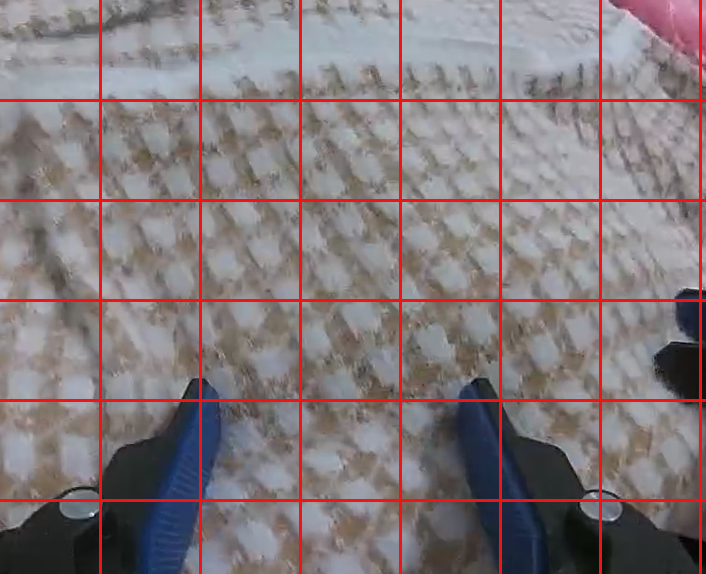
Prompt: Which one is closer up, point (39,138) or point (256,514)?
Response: point (256,514)

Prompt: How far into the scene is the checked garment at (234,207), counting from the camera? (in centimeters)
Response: 13.5

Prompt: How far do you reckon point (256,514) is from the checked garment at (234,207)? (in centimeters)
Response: 7.1

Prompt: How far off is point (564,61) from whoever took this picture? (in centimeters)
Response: 21.2

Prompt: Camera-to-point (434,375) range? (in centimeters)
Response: 12.5

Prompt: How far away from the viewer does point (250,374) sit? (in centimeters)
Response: 11.7

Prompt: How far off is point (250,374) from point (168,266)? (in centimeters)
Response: 3.1

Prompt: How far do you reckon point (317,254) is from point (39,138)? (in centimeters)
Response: 7.6

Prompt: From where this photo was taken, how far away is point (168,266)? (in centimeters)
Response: 12.4

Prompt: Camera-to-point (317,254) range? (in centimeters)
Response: 13.3

